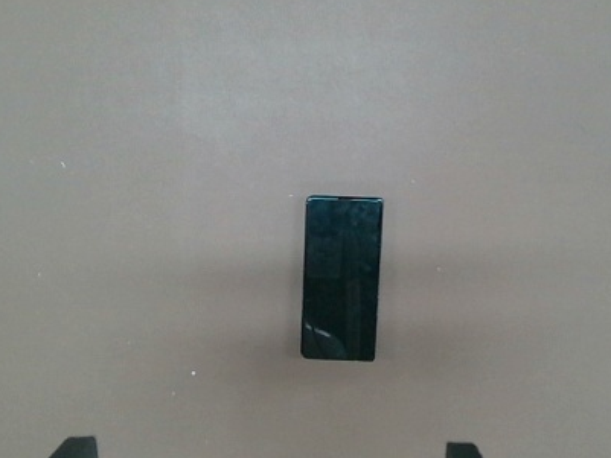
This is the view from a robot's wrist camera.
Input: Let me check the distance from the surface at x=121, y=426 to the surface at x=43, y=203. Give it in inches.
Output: around 9.1 in
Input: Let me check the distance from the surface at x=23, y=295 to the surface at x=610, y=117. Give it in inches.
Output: around 22.8 in
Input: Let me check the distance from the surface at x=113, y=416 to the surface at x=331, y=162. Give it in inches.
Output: around 13.0 in
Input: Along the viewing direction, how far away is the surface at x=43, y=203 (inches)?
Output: around 22.0 in
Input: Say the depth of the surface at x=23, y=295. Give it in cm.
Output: around 57.0 cm
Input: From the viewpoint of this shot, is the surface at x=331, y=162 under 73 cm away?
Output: yes
